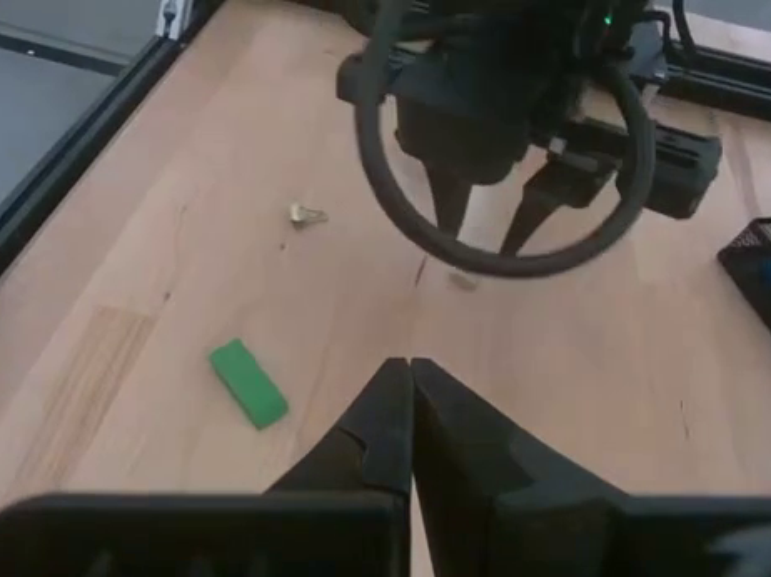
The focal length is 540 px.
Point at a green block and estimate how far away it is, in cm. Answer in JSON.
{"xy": [252, 389], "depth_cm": 27.9}
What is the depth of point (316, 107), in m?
0.428
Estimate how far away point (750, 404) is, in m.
0.317
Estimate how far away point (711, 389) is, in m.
0.320
